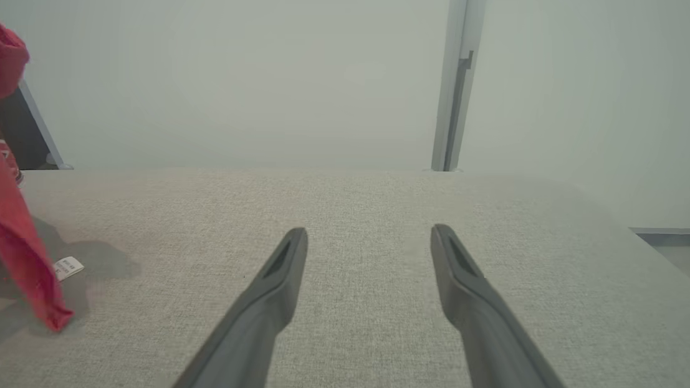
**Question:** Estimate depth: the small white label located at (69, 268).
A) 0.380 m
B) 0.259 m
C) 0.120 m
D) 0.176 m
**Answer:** B

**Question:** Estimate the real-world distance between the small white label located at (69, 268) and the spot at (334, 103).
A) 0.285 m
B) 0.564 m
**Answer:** B

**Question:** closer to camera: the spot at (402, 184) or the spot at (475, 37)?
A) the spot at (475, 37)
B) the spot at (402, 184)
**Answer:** B

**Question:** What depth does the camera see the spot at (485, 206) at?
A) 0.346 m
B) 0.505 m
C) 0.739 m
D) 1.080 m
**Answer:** A

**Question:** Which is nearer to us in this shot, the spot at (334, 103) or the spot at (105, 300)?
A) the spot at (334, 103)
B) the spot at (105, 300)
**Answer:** B

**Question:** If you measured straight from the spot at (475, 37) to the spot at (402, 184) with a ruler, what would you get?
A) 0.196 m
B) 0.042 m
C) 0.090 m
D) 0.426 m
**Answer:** D

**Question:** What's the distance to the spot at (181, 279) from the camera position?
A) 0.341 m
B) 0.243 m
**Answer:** B

